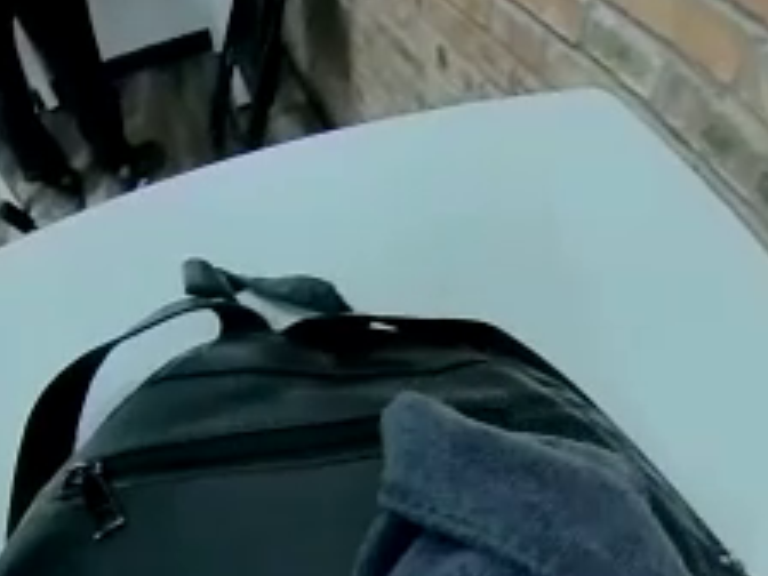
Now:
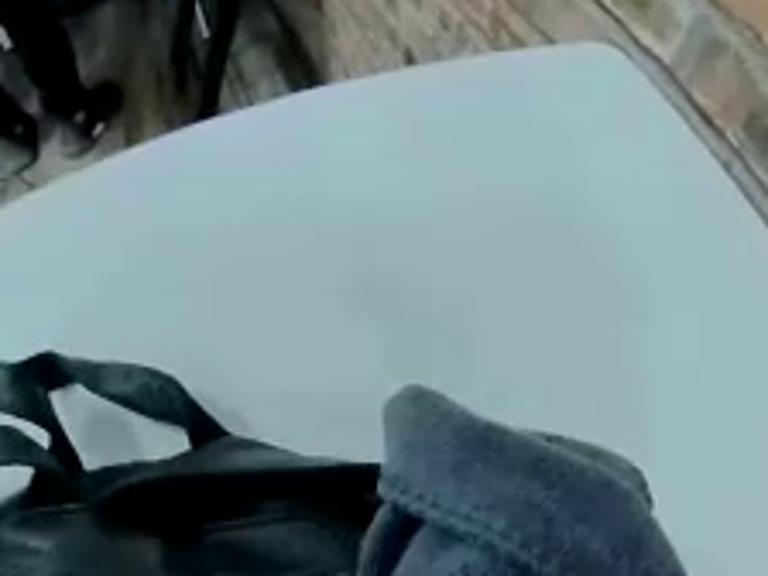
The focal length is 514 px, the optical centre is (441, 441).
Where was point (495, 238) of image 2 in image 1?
[531, 212]
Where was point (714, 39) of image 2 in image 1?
[678, 76]
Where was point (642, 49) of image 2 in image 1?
[627, 90]
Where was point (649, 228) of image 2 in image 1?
[639, 207]
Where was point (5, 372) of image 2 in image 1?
[193, 266]
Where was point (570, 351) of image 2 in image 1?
[589, 280]
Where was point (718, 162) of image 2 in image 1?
[689, 167]
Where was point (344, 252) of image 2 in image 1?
[426, 218]
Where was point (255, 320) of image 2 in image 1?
[366, 258]
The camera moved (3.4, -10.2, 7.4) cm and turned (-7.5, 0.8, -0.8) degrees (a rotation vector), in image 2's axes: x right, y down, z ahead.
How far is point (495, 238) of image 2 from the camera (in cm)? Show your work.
Match in image 1: (531, 212)
Lens distortion: too large to triangulate
Estimated depth ≈ 24.3 cm
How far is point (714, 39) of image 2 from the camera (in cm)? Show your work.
Match in image 1: (678, 76)
Lens distortion: too large to triangulate
Estimated depth ≈ 23.7 cm
